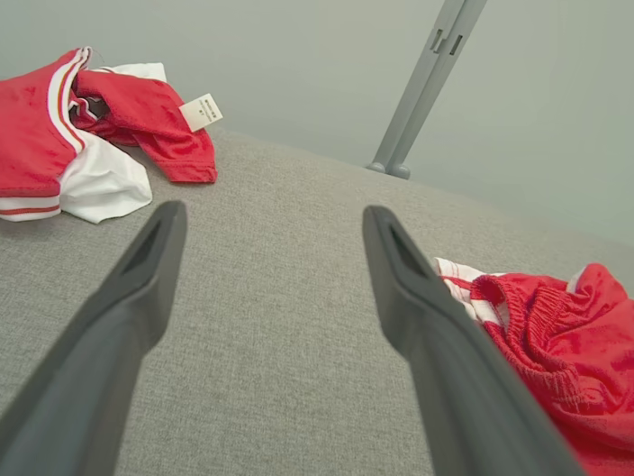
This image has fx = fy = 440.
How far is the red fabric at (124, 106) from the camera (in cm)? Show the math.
Actual span ~ 13.3 cm
Edge pixels: (76, 78), (214, 158)
Span in the image = sqrt((214 - 76)**2 + (158 - 78)**2) = 160 px
Distance = focal length * actual span / span in the image = 440 * 13.3 / 160 = 36.6 cm
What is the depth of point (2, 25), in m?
0.71
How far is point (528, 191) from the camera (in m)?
0.87
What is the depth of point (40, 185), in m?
0.26
